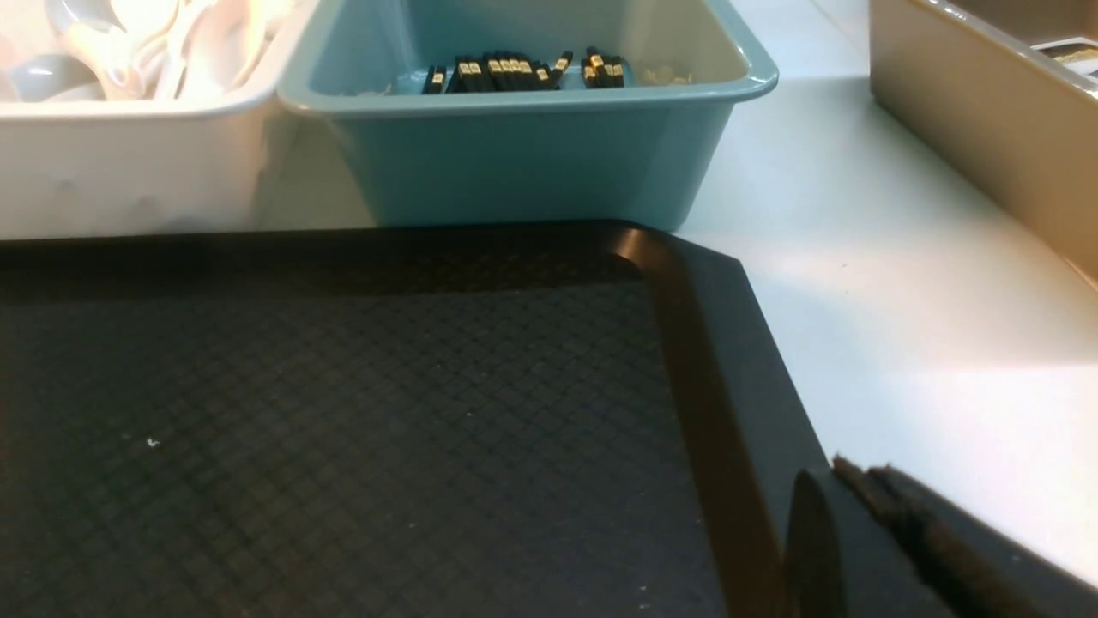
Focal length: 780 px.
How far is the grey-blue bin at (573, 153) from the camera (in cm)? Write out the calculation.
Actual span ≈ 18.5 cm
Edges: (310, 115), (728, 115)
Span in the image = 728 - 310 = 418 px
Distance = focal length × actual span / span in the image = 780 × 18.5 / 418 = 34.5 cm
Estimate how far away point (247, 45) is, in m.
0.43
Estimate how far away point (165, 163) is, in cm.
35.8
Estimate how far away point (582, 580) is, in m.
0.25
